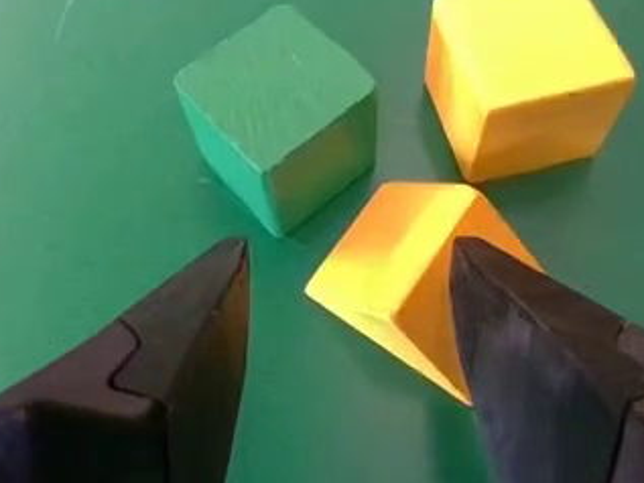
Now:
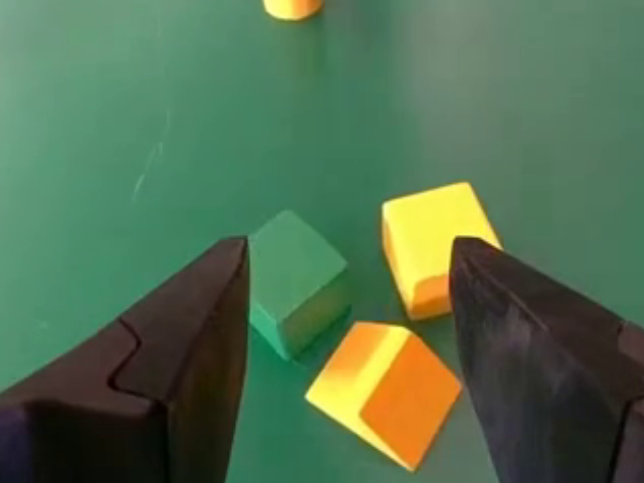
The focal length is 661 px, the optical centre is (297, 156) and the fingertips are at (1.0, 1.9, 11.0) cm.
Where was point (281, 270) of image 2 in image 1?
[271, 89]
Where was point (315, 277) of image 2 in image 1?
[325, 100]
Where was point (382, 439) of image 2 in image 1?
[426, 356]
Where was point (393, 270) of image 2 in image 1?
[443, 101]
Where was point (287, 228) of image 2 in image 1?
[282, 28]
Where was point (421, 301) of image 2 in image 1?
[490, 149]
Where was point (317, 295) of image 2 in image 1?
[327, 132]
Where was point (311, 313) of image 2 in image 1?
[317, 165]
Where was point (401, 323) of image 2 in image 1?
[455, 182]
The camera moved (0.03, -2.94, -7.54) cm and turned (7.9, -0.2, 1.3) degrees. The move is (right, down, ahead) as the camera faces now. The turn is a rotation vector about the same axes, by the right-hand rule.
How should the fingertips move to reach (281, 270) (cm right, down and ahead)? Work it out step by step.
In image 1: (271, 89)
Lens distortion: small
Without the rotation = (271, 89) rotated by (-7.9, 0.2, -1.3) degrees = (273, 181)
Disparity in y = 181 - 270 = -89 px
Pixels from centre = 181 - 156 = 25 px
Depth = (focal length * move down - pixels from centre * move ahead) / disparity = (661 * (-2.94) - 25 * (-7.54)) / (-89) = (-1943.34 - (-188.5)) / (-89) = -1754.84 / (-89) = 19.7 cm
Right of the camera = (x - centre x) * depth / focal length = (281 - 297) * 19.7 / 661 = -0.5 cm
Down from the camera = (y - centre y) * depth / focal length = (270 - 156) * 19.7 / 661 = 3.4 cm
From the fingertips = (right, down, depth) - fingertips = (-0.5, 3.4, 19.7) - (1.0, 1.9, 11.0) = (-1.5, 1.5, 8.7) cm
Between the fingers? no
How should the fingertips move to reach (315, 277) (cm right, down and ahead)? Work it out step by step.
In image 1: (325, 100)
Lens distortion: small
Without the rotation = (325, 100) rotated by (-7.9, 0.2, -1.3) degrees = (327, 191)
Disparity in y = 191 - 277 = -86 px
Pixels from centre = 191 - 156 = 35 px
Depth = (focal length * move down - pixels from centre * move ahead) / disparity = (661 * (-2.94) - 35 * (-7.54)) / (-86) = (-1943.34 - (-263.9)) / (-86) = -1679.44 / (-86) = 19.5 cm
Right of the camera = (x - centre x) * depth / focal length = (315 - 297) * 19.5 / 661 = 0.5 cm
Down from the camera = (y - centre y) * depth / focal length = (277 - 156) * 19.5 / 661 = 3.6 cm
From the fingertips = (right, down, depth) - fingertips = (0.5, 3.6, 19.5) - (1.0, 1.9, 11.0) = (-0.5, 1.7, 8.5) cm
Between the fingers? no
